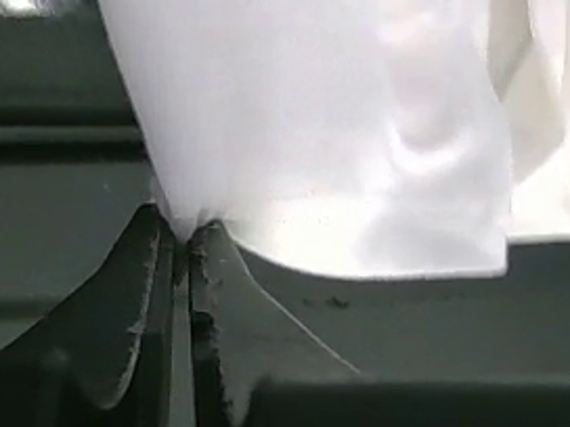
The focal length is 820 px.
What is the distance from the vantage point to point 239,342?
8.7cm

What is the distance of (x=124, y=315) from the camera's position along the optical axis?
9.3cm

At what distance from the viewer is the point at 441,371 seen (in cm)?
35.2

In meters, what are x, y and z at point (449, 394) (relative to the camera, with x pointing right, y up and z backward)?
(0.007, -0.008, -0.037)

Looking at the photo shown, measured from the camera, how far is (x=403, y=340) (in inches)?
13.02

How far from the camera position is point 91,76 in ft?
0.73

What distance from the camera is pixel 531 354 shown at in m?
0.37

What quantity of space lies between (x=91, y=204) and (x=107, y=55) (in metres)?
0.04

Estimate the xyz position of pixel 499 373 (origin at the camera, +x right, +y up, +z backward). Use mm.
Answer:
(91, -67, -369)

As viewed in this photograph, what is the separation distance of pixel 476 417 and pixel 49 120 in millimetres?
207

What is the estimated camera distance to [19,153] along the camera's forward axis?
22.4cm

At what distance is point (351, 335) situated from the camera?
0.32 m

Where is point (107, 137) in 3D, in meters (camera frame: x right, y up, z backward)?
(-0.052, 0.022, -0.234)

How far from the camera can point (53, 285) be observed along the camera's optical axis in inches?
9.78
